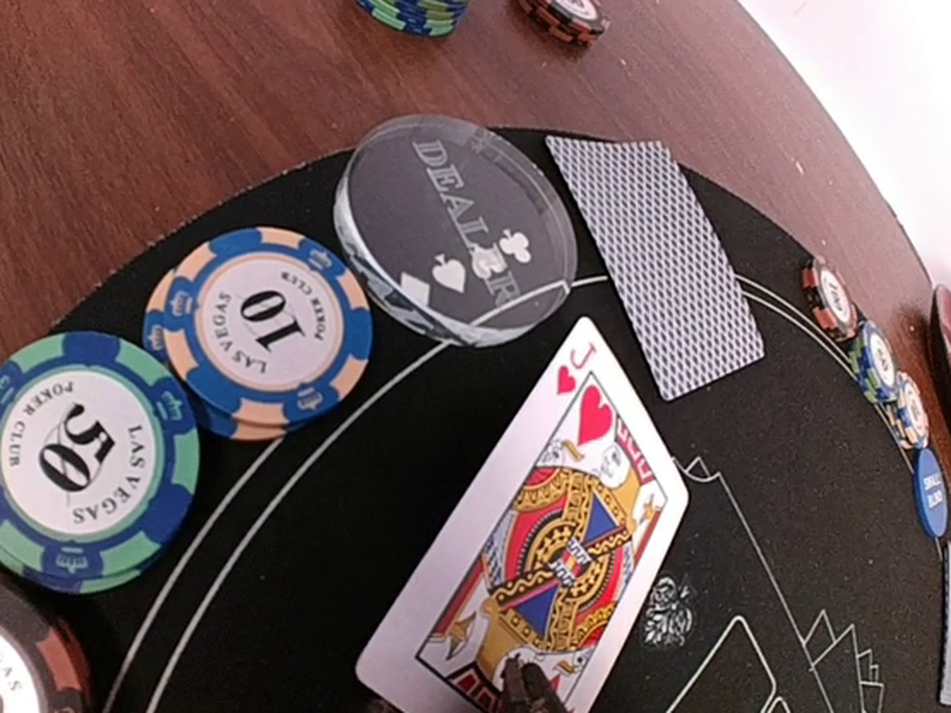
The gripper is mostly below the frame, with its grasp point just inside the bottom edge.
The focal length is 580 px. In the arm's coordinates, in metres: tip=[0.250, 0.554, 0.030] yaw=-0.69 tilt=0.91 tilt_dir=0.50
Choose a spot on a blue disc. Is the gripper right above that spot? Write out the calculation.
Blue disc: at (931, 494)
Spot straight below the gripper: (442, 684)
Error right in the image ≈ 0.281 m
Error up in the image ≈ 0.044 m
Image right, in the arm's axes = (cos(yaw), sin(yaw)) = (cos(-0.69), sin(-0.69)) = (0.771, -0.637)
Image up, in the arm's axes = (-sin(yaw), cos(yaw)) = (0.637, 0.771)
Move = error right · image right + error up · image up = 0.281 · (0.771, -0.637) + 0.044 · (0.637, 0.771) = (0.245, -0.145) m
Target = tip + move = (0.250, 0.554) + (0.245, -0.145) = (0.495, 0.409) m
Length of the move = √(0.245² + (-0.145)²) = 0.285 m
Lined up (within 0.02 m)? 0.285 ≥ 0.02, so no
